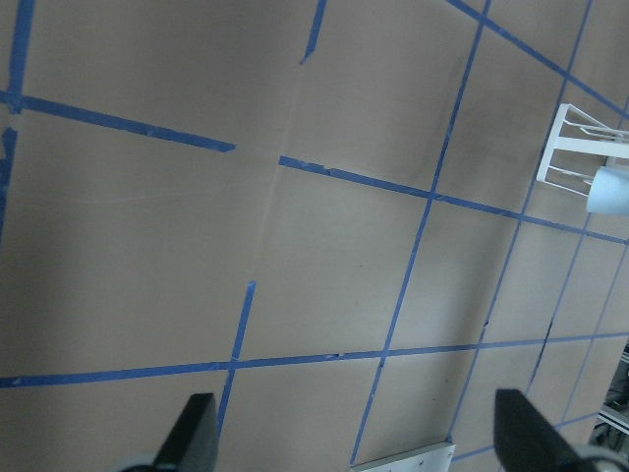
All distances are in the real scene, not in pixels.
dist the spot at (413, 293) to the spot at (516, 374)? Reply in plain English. About 41.5 cm.
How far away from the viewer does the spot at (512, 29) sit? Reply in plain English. The depth is 63.2 cm.
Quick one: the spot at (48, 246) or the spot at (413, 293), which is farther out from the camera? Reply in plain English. The spot at (413, 293), it's more distant.
